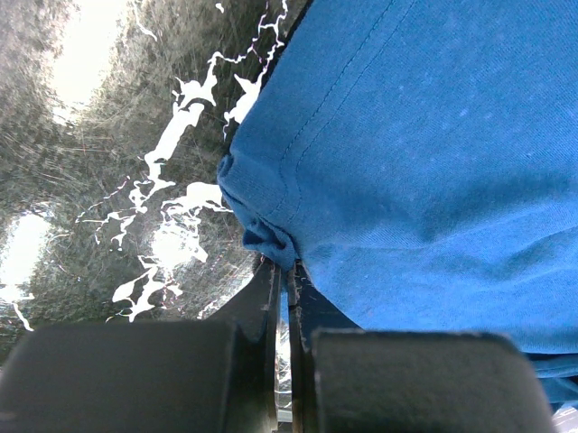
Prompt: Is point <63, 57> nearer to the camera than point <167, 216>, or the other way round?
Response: Point <63, 57>.

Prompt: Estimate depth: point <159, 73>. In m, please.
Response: I'd say 0.106 m.

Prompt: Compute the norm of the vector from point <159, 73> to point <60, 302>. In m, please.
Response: roughly 0.119 m

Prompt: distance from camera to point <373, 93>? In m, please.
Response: About 0.119 m.

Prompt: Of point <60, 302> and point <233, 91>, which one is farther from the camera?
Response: It's point <60, 302>.

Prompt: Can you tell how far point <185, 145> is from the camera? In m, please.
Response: Close to 0.122 m.

